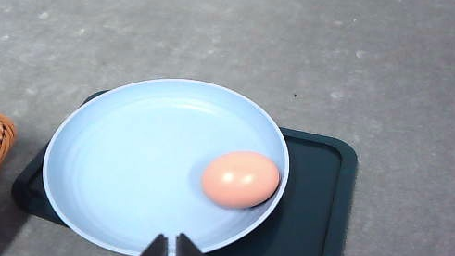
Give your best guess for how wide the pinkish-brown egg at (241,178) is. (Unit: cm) I'd say 5.7 centimetres.
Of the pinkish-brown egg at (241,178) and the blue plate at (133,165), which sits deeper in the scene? That would be the blue plate.
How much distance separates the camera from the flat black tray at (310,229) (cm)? Close to 31.4 centimetres.
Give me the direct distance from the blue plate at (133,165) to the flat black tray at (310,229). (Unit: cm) The distance is about 15.3 centimetres.
